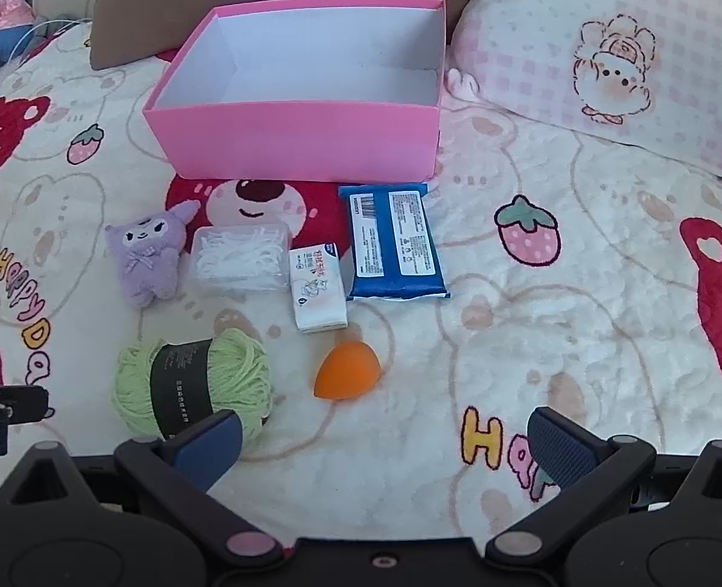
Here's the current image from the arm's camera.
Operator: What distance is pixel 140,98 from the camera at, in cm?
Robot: Pixel 140,98 sits about 55.7cm away.
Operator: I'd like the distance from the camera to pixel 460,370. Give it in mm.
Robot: Looks like 343mm.
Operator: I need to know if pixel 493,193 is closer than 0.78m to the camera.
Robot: Yep.
